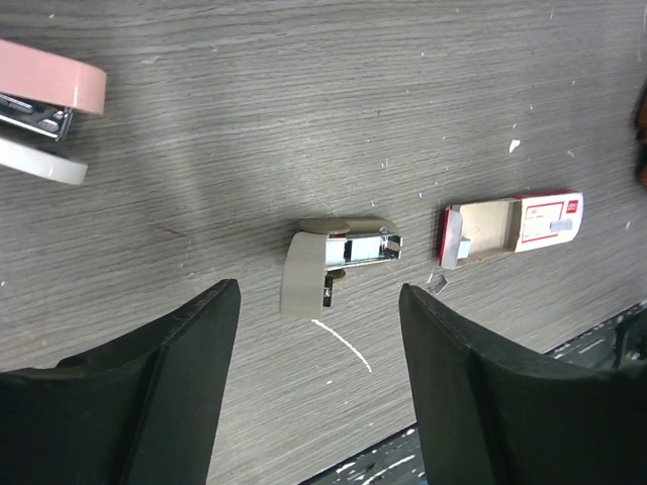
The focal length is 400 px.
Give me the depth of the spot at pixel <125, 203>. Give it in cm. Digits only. 16.8
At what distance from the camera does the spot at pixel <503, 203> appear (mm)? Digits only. 272
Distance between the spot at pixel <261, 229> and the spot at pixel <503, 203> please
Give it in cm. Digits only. 17.3
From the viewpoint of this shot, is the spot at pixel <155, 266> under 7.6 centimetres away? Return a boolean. false
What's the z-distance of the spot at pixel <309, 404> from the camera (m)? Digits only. 0.244
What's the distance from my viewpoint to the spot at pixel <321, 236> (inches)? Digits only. 7.7
